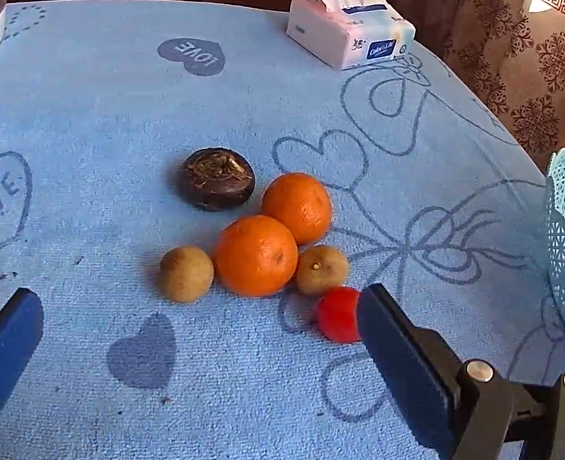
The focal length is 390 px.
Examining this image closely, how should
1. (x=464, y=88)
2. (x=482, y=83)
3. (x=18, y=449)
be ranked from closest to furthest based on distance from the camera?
(x=18, y=449)
(x=464, y=88)
(x=482, y=83)

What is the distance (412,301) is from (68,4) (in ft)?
1.51

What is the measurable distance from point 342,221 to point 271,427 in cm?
12.9

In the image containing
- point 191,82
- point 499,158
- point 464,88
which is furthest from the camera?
point 464,88

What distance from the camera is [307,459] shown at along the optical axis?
0.15 meters

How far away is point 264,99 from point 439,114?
183 millimetres

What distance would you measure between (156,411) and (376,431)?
99mm

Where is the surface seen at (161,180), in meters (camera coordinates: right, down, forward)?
(-0.072, -0.029, 0.223)

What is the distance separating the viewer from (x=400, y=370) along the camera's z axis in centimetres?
9.0

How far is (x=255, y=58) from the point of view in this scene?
1.140 feet

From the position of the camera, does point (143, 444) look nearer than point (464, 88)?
Yes

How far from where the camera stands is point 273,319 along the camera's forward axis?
0.19 metres

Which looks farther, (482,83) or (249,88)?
(482,83)

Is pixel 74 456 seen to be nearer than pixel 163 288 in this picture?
Yes

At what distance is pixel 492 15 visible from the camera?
0.79 m

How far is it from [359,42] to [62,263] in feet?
1.10

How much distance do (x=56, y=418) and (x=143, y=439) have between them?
0.04m

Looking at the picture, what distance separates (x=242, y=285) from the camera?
0.18 metres

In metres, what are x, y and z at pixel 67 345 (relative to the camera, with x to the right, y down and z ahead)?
(-0.092, 0.055, 0.149)

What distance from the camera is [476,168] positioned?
31.6 cm

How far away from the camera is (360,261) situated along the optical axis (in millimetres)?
221

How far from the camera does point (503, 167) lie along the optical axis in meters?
0.33

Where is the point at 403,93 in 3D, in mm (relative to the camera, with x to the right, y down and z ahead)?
(128, -132, 367)
